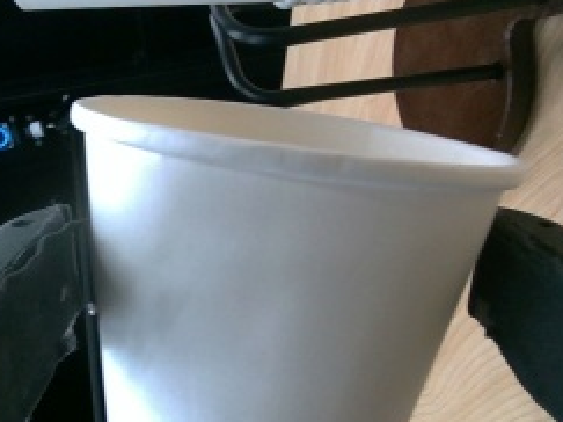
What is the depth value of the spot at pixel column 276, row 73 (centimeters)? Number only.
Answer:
145.1
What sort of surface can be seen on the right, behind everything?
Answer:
It's a light surface with a wood-grain look.
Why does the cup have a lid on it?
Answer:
It doesn't have a lid; the top of the cup is open.
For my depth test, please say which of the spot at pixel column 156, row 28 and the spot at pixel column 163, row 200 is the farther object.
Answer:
spot at pixel column 156, row 28
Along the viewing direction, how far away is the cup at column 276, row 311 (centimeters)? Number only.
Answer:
6.2
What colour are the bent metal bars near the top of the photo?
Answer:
Black
